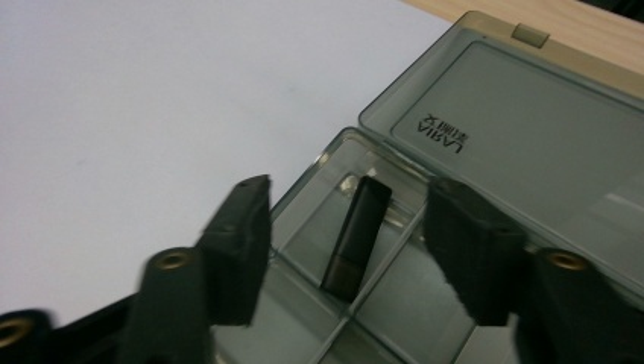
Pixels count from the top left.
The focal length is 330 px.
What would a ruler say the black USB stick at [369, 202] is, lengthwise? 6.0cm
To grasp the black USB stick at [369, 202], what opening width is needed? 1.6cm
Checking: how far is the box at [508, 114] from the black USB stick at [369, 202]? 9.4cm
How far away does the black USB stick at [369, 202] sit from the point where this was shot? 16.7cm
